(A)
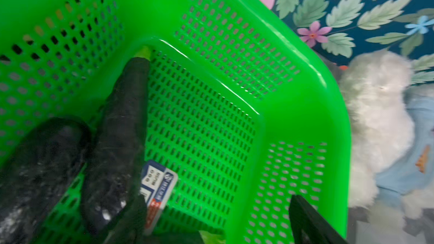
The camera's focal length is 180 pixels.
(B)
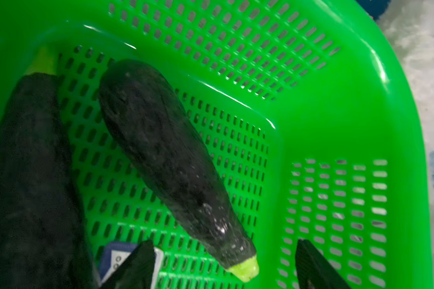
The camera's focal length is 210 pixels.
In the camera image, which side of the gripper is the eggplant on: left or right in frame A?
left
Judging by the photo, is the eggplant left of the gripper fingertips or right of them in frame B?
left
